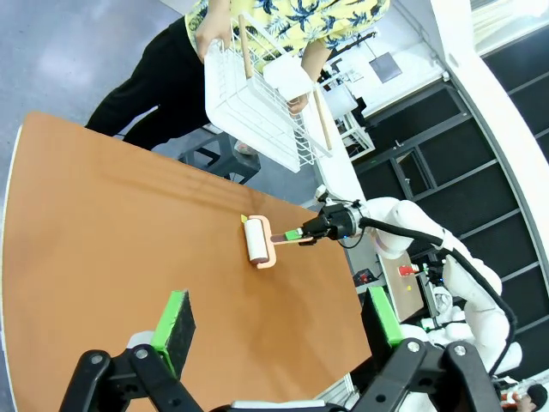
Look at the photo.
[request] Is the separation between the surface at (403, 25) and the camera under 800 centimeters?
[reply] yes
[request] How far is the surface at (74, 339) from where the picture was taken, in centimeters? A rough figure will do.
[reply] Roughly 33 centimeters.
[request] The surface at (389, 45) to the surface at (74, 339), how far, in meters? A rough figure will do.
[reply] 4.55 meters or so.
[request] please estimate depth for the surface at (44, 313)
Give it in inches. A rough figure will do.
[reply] 12 inches from the camera.
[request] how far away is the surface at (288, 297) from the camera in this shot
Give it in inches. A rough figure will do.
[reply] Estimated at 32 inches.
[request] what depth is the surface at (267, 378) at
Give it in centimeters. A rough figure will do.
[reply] I'd estimate 60 centimeters.
